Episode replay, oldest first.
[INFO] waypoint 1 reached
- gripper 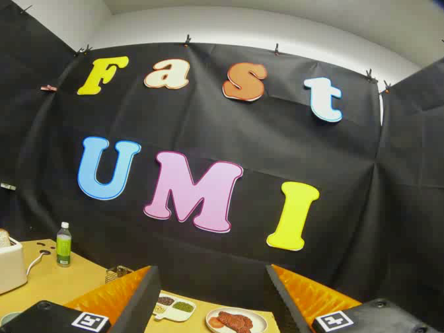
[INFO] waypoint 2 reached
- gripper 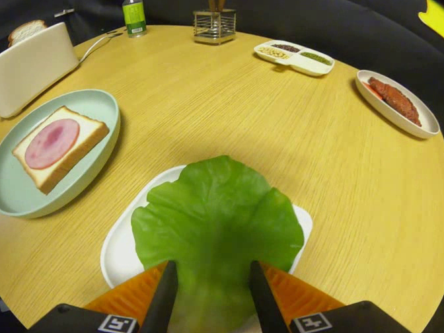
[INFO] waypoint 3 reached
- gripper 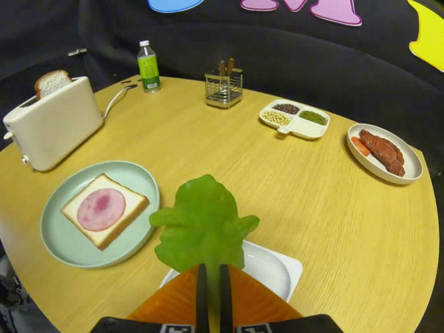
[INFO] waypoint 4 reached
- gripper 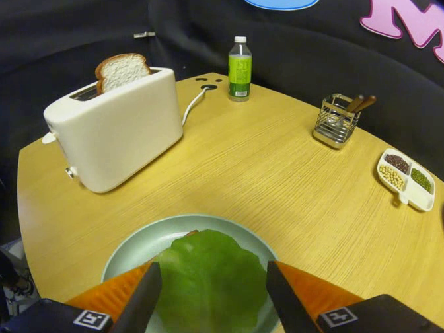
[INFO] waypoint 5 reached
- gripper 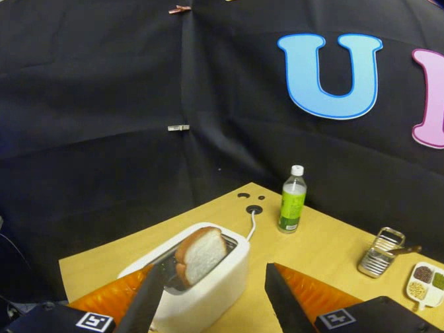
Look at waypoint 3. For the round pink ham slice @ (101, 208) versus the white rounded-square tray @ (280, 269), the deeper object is the round pink ham slice.
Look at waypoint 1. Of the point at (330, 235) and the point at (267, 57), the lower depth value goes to the point at (330, 235).
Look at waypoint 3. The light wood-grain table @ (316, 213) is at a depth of 282 mm.
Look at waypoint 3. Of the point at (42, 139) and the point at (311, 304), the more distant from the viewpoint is the point at (42, 139).
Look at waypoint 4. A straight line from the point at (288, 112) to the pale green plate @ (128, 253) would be 505 mm long.
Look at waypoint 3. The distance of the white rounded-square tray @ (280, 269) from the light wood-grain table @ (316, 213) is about 114 mm.
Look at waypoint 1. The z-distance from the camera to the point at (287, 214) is 771 mm.
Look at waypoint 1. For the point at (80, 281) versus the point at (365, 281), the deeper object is the point at (365, 281).
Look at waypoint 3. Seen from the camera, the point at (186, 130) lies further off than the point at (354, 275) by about 261 mm.
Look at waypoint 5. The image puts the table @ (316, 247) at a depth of 479 mm.
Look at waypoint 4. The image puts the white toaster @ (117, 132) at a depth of 276 mm.
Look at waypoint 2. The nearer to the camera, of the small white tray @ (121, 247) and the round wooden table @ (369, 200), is the small white tray.
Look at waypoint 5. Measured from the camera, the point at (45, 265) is 597 mm away.
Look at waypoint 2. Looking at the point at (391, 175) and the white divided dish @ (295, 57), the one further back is the white divided dish @ (295, 57).
